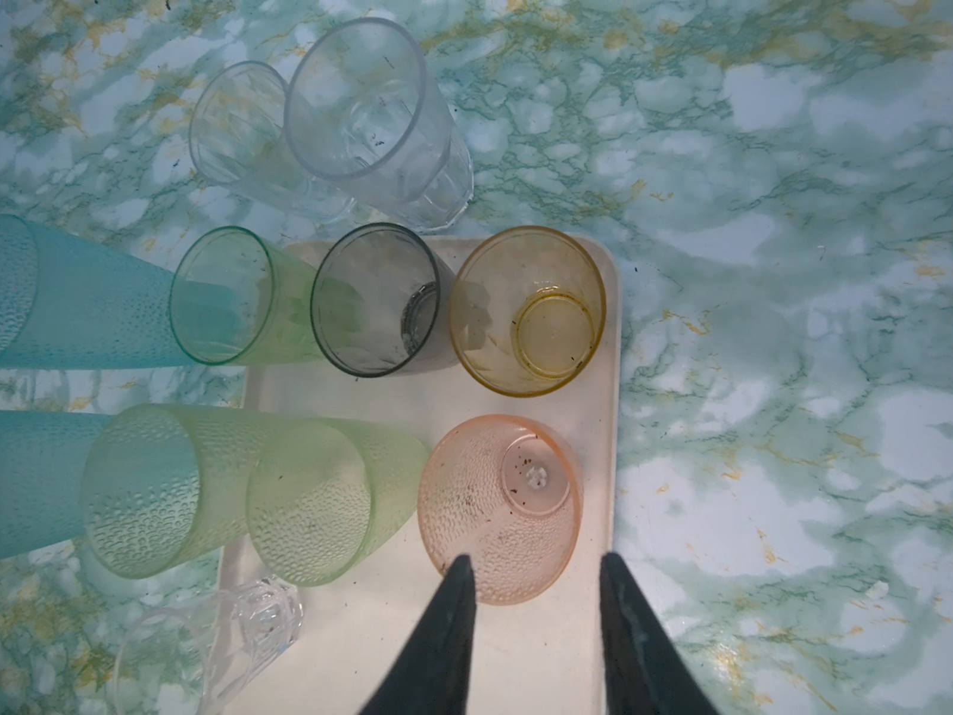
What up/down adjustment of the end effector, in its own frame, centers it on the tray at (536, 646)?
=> Down 6.6 inches
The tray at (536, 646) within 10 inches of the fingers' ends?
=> Yep
